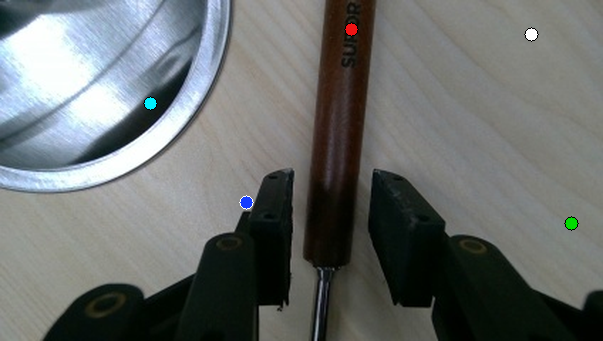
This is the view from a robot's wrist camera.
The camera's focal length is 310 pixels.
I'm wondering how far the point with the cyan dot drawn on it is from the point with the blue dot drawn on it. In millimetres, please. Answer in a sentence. A string stretched from the point with the blue dot drawn on it to the point with the cyan dot drawn on it would measure 54mm.
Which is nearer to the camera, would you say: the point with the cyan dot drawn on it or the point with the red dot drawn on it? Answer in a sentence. Comparing how far the point with the cyan dot drawn on it and the point with the red dot drawn on it are from the camera, the nearer is the point with the red dot drawn on it.
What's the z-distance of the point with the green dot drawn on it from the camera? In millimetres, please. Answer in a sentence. The point with the green dot drawn on it lies at roughly 120mm from the camera.
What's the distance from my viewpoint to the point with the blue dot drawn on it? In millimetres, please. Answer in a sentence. The photo places the point with the blue dot drawn on it at a depth of 123mm.
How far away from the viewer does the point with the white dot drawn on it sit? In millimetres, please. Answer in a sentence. From where the picture was taken, the point with the white dot drawn on it is about 119mm away.
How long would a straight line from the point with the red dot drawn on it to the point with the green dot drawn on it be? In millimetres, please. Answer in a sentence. As the crow flies, the point with the red dot drawn on it to the point with the green dot drawn on it is 115mm.
